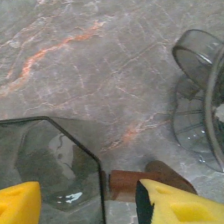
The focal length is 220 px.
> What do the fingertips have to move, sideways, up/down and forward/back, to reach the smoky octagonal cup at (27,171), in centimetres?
Measured from the fingertips in the gripper frame, the smoky octagonal cup at (27,171) lies 2.9 cm left, 0.0 cm up and 1.2 cm forward.
